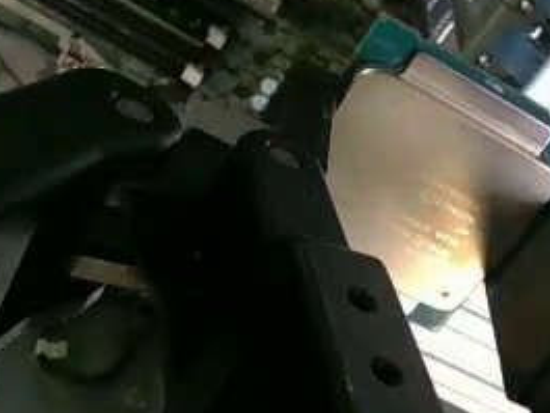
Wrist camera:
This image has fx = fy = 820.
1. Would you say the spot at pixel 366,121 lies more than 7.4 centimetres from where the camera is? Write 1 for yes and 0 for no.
1
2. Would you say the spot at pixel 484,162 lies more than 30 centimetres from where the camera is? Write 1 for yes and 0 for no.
0
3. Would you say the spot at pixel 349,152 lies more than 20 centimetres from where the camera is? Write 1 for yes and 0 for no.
0
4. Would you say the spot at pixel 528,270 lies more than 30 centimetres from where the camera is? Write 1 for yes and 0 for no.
0
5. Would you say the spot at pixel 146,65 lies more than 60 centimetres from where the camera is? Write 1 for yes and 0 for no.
0
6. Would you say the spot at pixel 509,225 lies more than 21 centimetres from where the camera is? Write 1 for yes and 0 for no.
0
